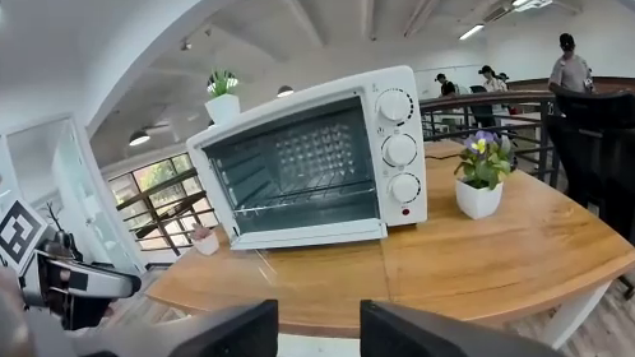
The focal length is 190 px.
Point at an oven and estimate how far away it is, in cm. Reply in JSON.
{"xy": [307, 171], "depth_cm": 57.6}
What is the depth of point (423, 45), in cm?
393.5
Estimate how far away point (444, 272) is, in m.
0.232
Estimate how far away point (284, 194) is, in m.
0.583
